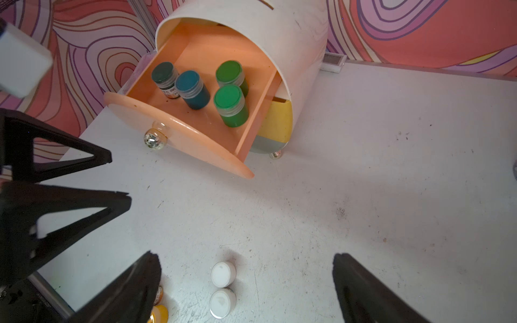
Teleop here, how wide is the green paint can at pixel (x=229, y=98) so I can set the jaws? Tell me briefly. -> roughly 0.033 m
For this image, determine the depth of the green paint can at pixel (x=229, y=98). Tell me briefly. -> The green paint can at pixel (x=229, y=98) sits about 0.204 m away.
